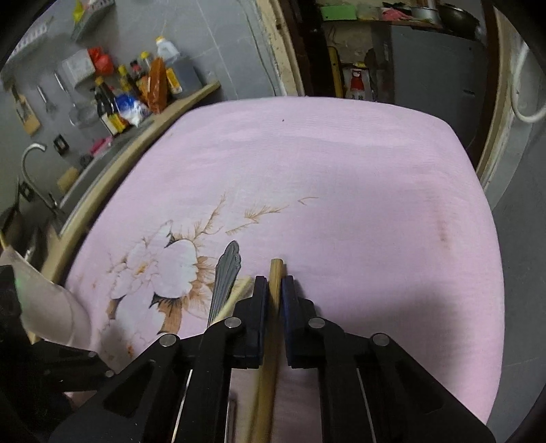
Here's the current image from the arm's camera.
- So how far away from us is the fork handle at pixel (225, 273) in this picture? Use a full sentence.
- From where the picture was taken, the fork handle at pixel (225, 273) is about 14.1 cm away.
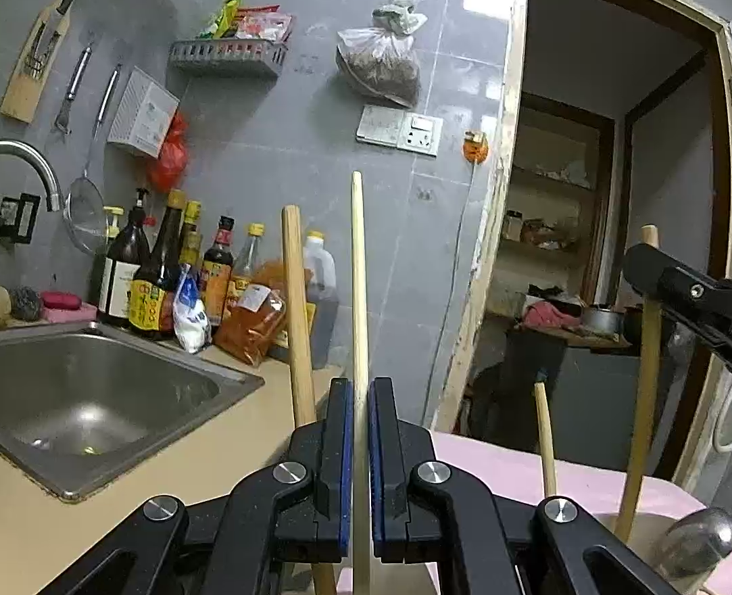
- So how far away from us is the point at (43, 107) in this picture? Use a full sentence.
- From where the picture was taken, the point at (43, 107) is about 47.2 cm away.
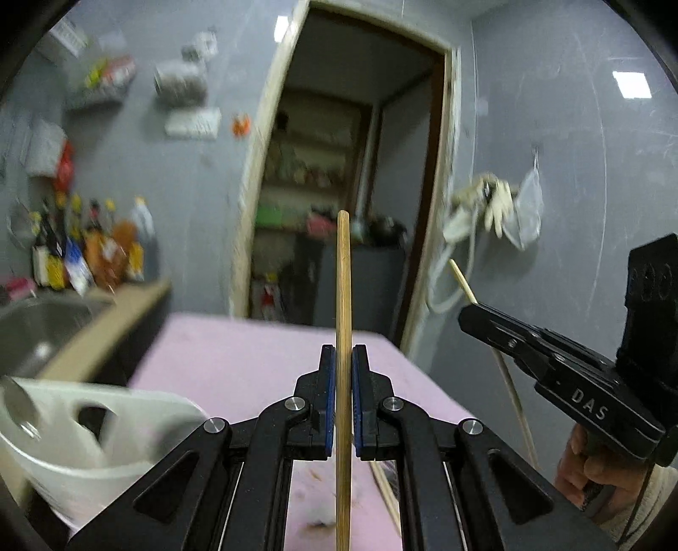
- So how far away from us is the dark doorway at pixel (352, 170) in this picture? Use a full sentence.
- From where the picture was taken, the dark doorway at pixel (352, 170) is about 200.2 cm away.
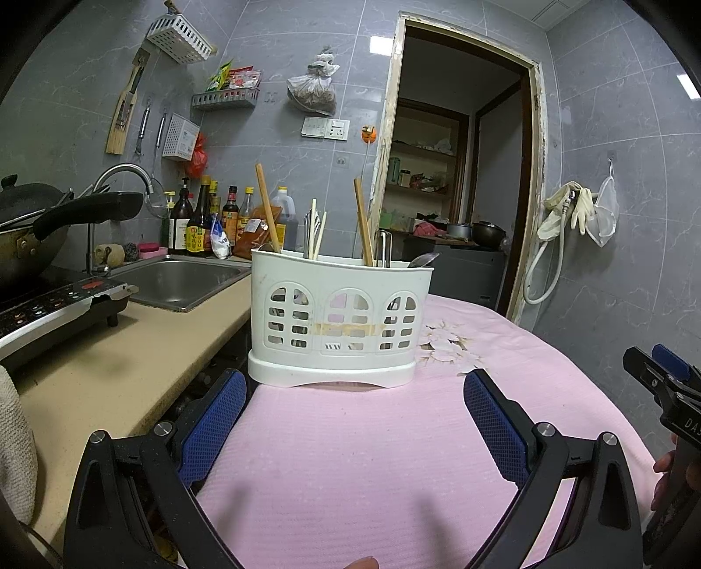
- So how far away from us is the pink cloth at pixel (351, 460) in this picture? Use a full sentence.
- From where the picture was taken, the pink cloth at pixel (351, 460) is about 16.5 cm away.
